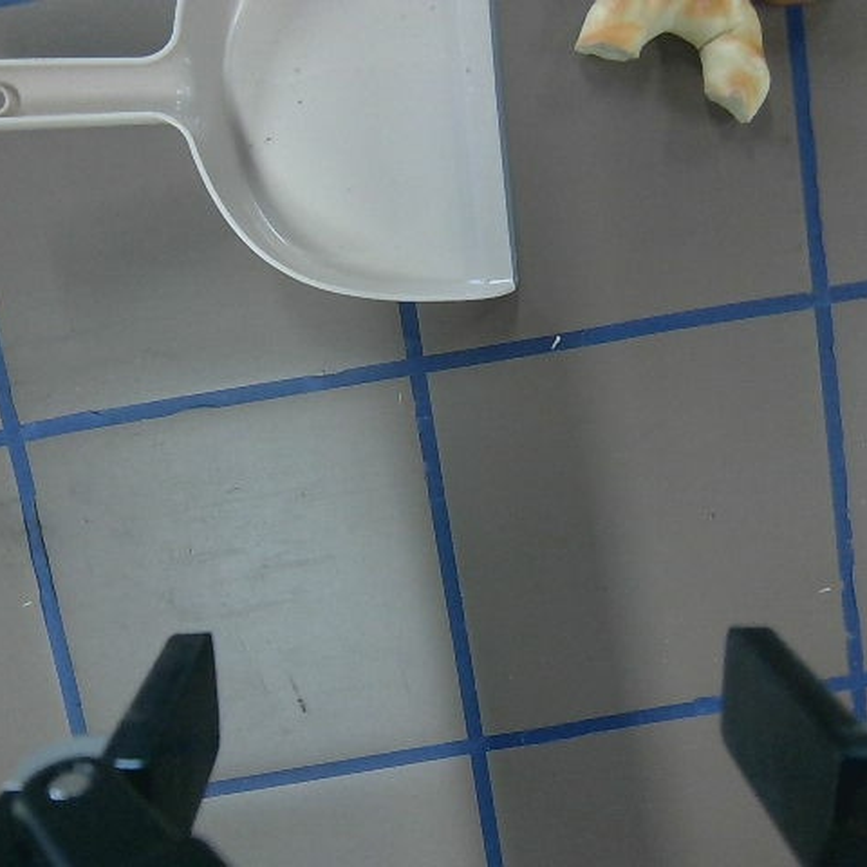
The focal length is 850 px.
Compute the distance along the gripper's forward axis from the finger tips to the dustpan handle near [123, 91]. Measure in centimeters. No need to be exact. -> Estimated 28 cm.
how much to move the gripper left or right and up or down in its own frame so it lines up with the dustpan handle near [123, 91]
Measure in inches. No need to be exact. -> The gripper should go 6 in to the left and 6 in up.
